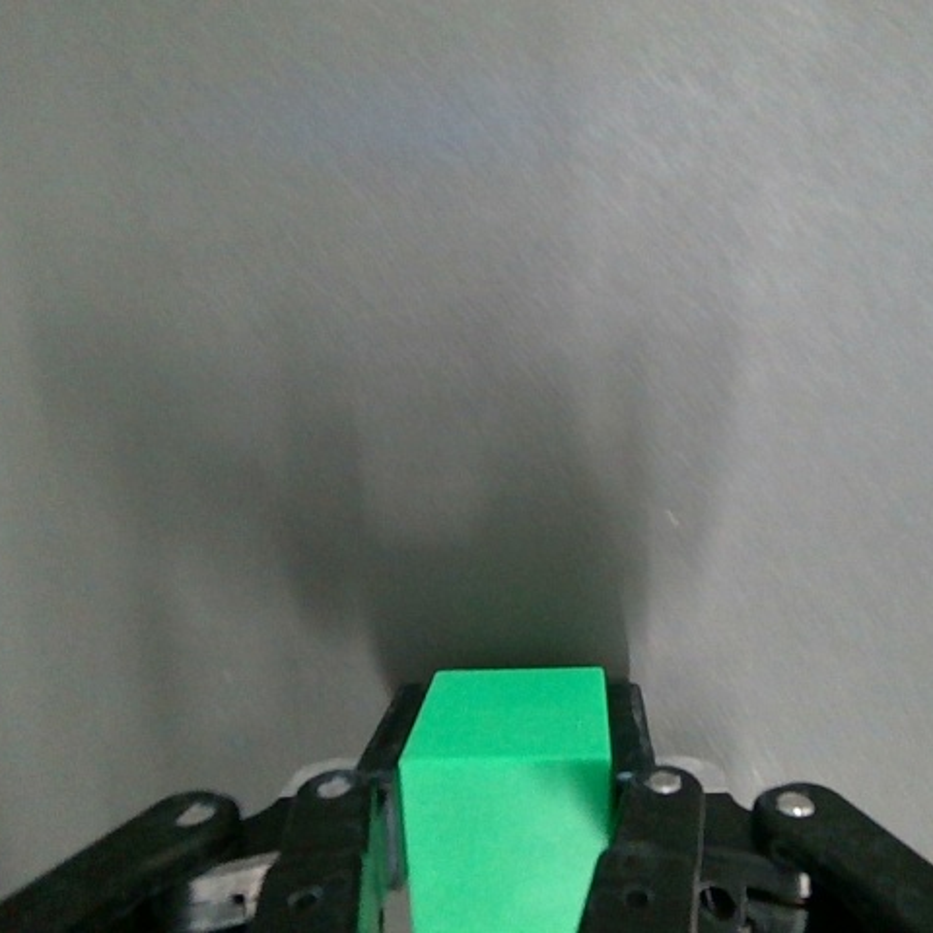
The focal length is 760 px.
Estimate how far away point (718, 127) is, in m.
0.136
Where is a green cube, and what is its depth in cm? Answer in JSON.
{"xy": [508, 772], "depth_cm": 11.7}
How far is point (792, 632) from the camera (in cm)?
15.3
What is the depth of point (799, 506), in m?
0.148
